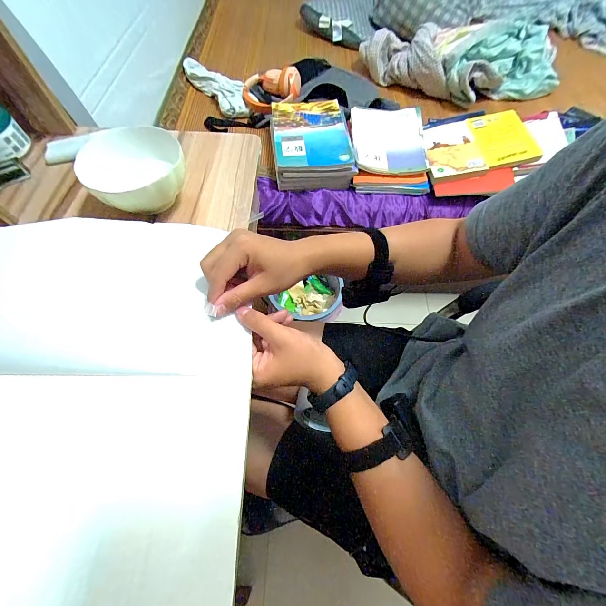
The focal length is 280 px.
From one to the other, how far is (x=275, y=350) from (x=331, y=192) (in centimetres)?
66.5

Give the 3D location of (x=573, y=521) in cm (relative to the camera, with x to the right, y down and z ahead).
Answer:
(16.9, 13.6, 17.3)

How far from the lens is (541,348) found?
0.235 meters

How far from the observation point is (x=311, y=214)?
824 millimetres

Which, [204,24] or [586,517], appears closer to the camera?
[586,517]

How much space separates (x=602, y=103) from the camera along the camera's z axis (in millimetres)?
1260

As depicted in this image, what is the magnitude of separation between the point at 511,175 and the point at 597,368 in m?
0.842

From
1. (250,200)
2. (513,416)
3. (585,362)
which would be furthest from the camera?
(250,200)

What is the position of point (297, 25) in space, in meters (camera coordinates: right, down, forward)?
(-0.024, -1.235, 1.236)

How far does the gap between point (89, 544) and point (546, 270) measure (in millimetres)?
477

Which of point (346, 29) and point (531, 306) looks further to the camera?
point (346, 29)

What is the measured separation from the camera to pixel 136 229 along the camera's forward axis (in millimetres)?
353

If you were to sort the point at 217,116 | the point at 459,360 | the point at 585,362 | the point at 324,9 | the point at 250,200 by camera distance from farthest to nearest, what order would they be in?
the point at 324,9 > the point at 217,116 > the point at 250,200 > the point at 459,360 > the point at 585,362

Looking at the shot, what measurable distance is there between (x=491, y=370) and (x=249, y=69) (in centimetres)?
183.9

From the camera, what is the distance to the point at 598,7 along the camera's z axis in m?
1.327

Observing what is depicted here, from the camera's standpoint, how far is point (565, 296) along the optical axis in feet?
0.748

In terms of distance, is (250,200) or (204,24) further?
(204,24)

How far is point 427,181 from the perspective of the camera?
2.676ft

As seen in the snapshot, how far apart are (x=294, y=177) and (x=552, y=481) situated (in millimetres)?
794

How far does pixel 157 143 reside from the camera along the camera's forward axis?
0.394m

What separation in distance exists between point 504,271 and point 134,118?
1.329m

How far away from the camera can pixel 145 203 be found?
356 mm

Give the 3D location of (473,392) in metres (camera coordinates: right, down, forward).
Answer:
(0.186, 0.098, 0.303)
